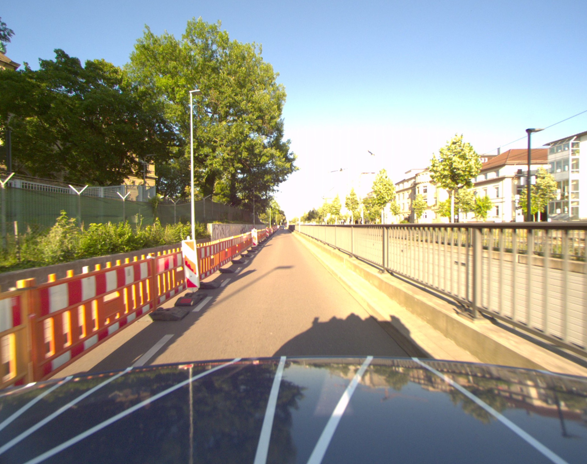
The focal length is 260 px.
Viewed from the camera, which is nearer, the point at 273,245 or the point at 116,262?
the point at 116,262

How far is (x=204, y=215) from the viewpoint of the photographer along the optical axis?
69.9 ft

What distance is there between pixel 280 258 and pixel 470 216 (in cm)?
6130

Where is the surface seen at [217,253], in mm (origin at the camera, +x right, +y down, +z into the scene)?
(-2534, 702, 8337)

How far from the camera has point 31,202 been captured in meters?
7.59

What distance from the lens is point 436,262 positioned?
3.39m

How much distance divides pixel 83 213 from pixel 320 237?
10.8 meters

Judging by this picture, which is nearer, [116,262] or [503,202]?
[116,262]

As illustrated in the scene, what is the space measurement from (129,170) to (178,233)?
82.9ft

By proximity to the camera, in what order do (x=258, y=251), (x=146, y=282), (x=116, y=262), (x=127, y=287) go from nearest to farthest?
(x=127, y=287), (x=146, y=282), (x=116, y=262), (x=258, y=251)

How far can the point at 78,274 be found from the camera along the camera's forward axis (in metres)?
6.07

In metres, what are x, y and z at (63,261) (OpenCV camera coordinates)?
(-5.70, 0.73, 6.11)

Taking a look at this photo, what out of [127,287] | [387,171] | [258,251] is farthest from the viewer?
[387,171]

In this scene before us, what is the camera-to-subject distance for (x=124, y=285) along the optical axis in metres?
3.61

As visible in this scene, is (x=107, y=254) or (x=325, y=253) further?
(x=325, y=253)

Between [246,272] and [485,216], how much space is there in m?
52.8

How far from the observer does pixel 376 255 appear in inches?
223

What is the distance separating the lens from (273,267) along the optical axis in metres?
10.2

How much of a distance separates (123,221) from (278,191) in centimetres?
3356

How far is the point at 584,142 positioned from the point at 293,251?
47.3 metres

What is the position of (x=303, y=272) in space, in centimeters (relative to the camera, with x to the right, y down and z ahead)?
(34, 141, 896)

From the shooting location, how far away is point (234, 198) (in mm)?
43314

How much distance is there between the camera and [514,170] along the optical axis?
161 feet
